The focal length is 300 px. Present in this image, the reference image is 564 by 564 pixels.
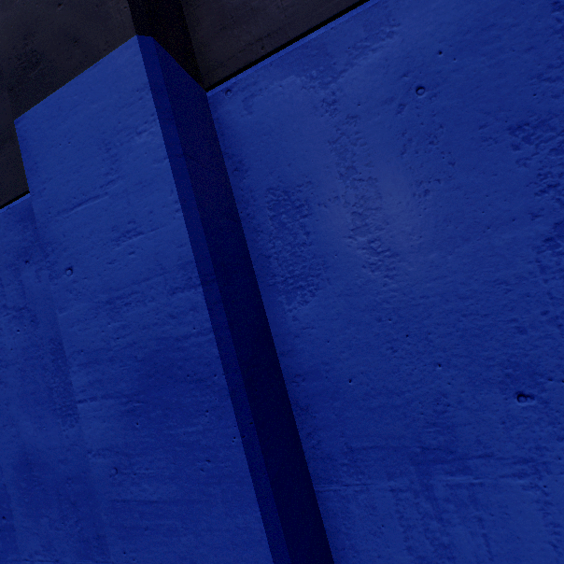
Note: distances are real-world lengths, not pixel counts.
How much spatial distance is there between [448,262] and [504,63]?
0.92 metres

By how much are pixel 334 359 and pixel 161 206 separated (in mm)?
1162

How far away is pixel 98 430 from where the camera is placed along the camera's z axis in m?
1.51

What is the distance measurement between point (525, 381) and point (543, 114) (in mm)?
1181

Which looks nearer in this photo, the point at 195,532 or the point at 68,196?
the point at 195,532

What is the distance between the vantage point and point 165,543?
1398 millimetres

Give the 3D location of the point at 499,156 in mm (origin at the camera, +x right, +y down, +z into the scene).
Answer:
(987, -572, 1362)

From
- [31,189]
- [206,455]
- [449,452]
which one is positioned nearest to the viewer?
[206,455]

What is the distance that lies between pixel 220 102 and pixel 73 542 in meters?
3.36

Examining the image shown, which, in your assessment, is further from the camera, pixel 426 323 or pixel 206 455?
pixel 426 323

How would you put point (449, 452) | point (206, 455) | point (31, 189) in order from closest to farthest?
1. point (206, 455)
2. point (449, 452)
3. point (31, 189)

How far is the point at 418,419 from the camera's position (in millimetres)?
1506

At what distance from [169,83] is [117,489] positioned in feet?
6.57

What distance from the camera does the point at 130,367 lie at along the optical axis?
4.70 feet

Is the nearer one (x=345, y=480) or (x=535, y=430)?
(x=535, y=430)

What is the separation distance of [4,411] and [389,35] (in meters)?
3.85

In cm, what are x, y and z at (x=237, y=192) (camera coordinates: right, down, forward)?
(-27, -53, 177)

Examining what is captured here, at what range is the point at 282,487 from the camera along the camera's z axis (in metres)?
1.36

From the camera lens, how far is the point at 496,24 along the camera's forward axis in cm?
135

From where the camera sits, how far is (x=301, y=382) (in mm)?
1690

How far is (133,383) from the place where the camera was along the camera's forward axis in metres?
1.43

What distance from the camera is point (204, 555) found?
1335 mm

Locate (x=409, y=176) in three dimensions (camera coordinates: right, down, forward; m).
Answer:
(0.63, -0.52, 1.48)
